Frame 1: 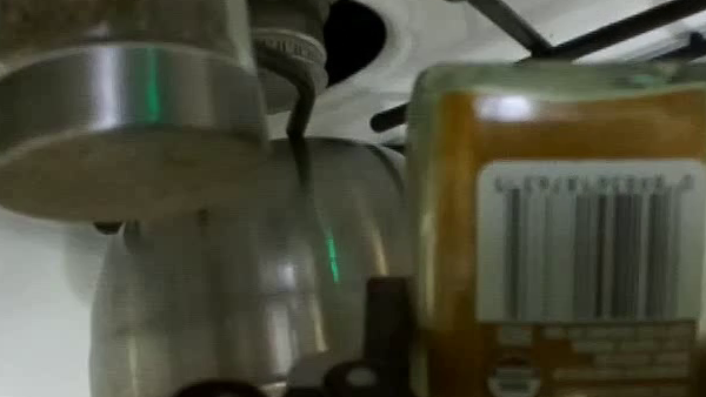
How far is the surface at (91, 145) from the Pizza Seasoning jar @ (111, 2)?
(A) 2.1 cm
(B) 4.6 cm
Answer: A
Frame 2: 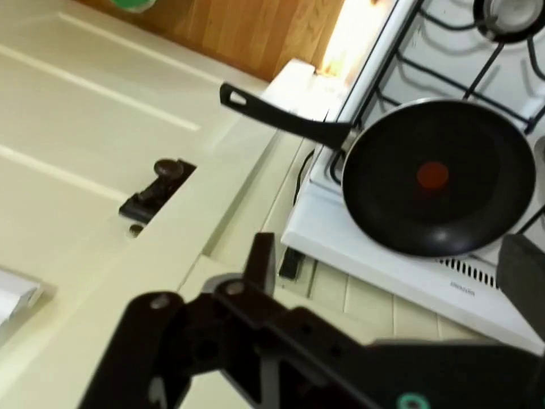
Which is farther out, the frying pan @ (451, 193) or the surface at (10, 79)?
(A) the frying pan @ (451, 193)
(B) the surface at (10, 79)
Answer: B
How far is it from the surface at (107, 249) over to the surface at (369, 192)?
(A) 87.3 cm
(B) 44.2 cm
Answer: B
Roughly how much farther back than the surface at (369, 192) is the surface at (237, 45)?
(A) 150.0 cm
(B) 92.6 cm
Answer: B
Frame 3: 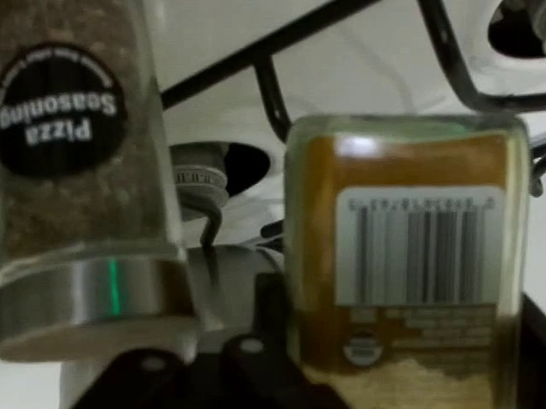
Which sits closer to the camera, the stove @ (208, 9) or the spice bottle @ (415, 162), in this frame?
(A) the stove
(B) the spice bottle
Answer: B
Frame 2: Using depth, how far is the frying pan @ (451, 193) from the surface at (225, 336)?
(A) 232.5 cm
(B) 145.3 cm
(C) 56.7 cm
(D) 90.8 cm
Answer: C
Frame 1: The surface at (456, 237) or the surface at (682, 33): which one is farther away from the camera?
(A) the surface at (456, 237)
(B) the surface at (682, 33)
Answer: B
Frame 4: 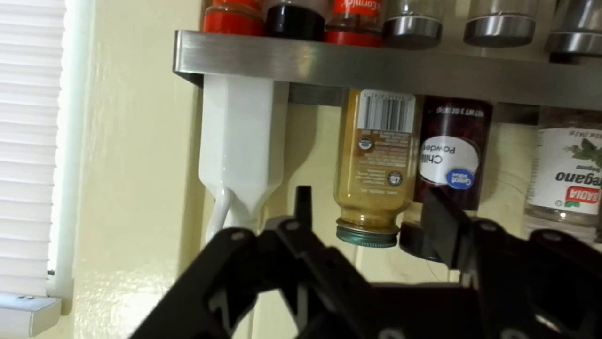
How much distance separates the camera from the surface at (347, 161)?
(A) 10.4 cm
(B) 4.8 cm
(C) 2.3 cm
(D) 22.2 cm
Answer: D
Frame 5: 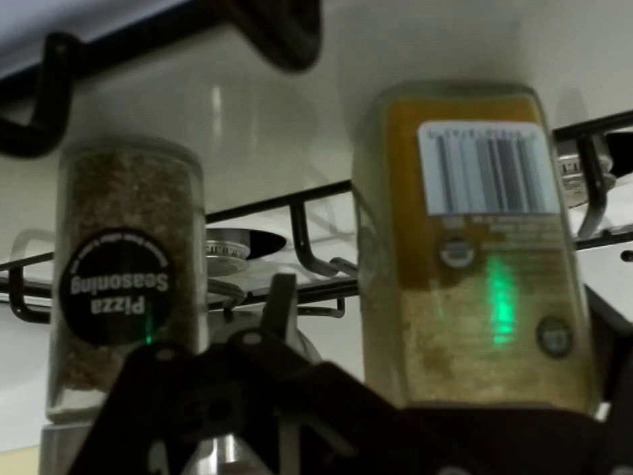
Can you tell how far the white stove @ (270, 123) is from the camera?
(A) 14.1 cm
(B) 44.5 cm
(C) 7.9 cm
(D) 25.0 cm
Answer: A
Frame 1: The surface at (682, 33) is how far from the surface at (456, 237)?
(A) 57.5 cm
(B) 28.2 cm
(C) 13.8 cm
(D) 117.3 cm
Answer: B
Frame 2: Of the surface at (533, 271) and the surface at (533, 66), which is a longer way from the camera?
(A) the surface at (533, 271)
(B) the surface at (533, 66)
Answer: B
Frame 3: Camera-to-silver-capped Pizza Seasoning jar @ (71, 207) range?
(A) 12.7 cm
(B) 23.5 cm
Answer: A
